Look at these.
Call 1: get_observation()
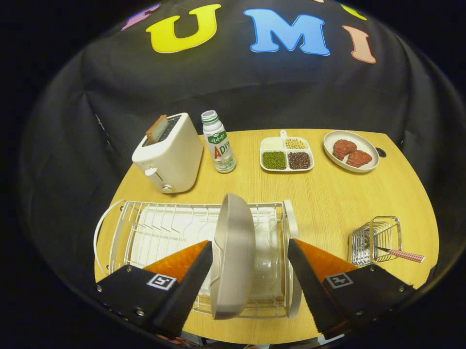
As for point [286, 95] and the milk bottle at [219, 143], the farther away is point [286, 95].
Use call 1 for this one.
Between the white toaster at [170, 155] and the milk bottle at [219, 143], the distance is 0.117 m.
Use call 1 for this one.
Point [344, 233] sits 0.260 m from the camera.
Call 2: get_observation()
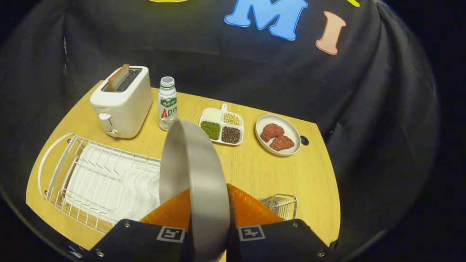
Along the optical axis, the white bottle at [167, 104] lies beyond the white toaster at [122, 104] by 0.078 m.
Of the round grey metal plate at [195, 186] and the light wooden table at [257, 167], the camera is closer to the round grey metal plate.
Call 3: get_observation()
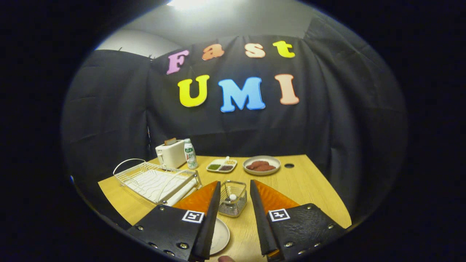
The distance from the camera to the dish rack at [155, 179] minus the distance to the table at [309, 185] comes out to 0.097 m.
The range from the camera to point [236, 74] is 0.811 m.
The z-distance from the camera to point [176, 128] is 0.927 m.
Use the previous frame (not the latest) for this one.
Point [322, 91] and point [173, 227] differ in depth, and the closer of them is point [173, 227].
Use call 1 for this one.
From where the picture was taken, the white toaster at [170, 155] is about 0.334 m away.
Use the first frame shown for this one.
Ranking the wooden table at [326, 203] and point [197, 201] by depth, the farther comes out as point [197, 201].
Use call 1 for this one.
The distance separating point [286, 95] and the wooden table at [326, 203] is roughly 0.496 m.
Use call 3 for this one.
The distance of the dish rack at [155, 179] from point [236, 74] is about 0.965 m.
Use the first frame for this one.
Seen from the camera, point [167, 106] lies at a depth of 0.561 m.
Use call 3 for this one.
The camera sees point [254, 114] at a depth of 0.851 m.
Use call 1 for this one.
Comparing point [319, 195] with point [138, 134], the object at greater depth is point [138, 134].
